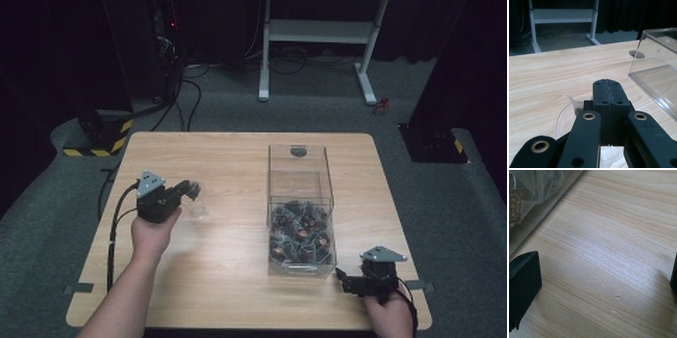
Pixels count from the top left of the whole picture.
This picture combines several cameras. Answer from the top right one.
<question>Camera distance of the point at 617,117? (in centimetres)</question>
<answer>approximately 8.3 centimetres</answer>
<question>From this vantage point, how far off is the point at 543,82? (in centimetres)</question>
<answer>approximately 31.3 centimetres</answer>
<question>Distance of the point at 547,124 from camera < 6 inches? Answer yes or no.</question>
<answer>no</answer>
